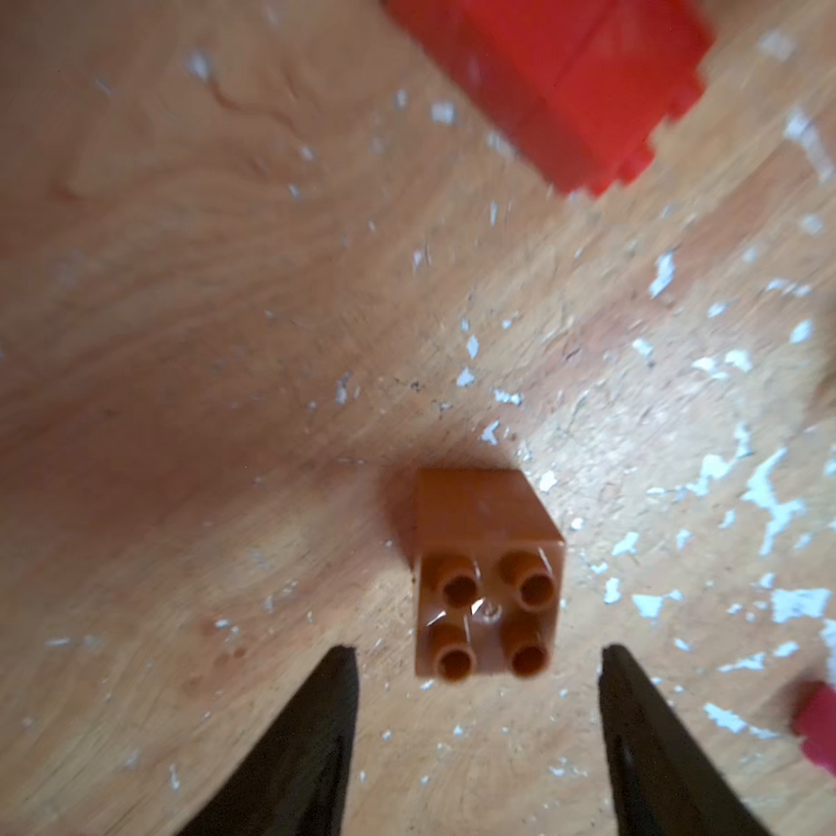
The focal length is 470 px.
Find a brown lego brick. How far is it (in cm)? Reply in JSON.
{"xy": [488, 567], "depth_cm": 9.9}
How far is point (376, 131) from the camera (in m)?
0.112
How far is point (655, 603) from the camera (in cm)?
15.5
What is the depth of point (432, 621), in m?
0.100
